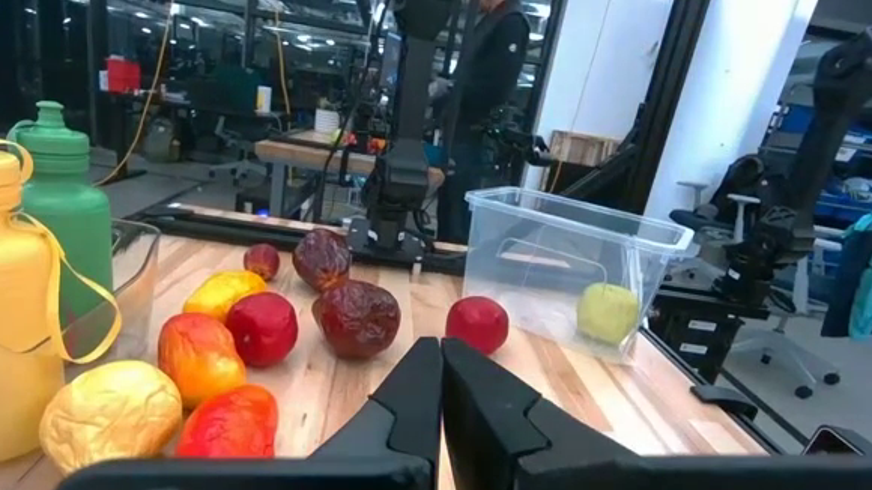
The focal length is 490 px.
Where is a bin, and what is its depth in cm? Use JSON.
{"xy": [555, 245], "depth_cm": 55.4}
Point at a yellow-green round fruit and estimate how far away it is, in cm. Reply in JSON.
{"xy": [609, 307], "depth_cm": 54.6}
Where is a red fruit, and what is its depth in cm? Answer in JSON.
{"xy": [262, 316], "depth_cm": 42.8}
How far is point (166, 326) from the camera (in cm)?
39.3
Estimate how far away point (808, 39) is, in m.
3.721
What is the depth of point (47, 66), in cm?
421.6
